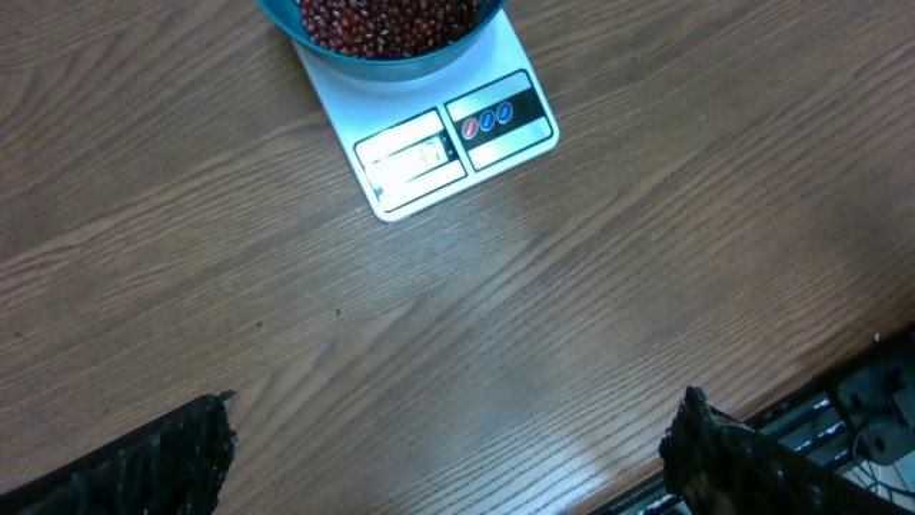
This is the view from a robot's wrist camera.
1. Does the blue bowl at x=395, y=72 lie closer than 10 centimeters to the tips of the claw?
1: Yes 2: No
2
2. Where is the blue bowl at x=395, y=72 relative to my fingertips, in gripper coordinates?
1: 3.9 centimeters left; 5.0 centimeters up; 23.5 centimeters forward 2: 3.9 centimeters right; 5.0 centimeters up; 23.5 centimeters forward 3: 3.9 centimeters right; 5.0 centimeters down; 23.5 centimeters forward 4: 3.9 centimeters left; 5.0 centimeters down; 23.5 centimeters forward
1
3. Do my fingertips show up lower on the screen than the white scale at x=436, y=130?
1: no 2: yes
2
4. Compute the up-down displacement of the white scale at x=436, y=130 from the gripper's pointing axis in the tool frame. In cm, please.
0.7 centimeters up
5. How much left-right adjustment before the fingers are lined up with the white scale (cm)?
1.6 centimeters left
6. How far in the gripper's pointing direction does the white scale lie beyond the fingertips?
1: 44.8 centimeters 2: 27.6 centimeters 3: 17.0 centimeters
2
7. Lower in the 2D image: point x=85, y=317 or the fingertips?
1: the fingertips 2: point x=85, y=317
1
